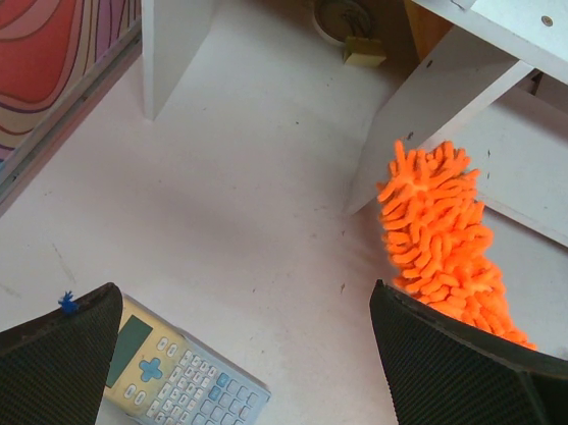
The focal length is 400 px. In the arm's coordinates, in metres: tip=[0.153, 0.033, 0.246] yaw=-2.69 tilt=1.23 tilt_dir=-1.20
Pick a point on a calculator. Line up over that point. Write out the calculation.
Calculator: pixel (181, 389)
Going straight down, the gripper lands at: (187, 347)
Offset right in the picture ≈ -0.003 m
Offset up in the picture ≈ -0.036 m
Picture right, in the arm's axes = (cos(yaw), sin(yaw)) = (cos(-2.69), sin(-2.69)) = (-0.900, -0.436)
Picture up, in the arm's axes = (-sin(yaw), cos(yaw)) = (0.436, -0.900)
Move = offset right × picture right + offset up × picture up = -0.003 × (-0.900, -0.436) + (-0.036) × (0.436, -0.900) = (-0.013, 0.034) m
Goal = tip + move = (0.153, 0.033) + (-0.013, 0.034) = (0.140, 0.067) m
Distance to move = √((-0.013)² + 0.034²) = 0.036 m
Lined up to begin with (within 0.02 m)? 0.036 ≥ 0.02, so no
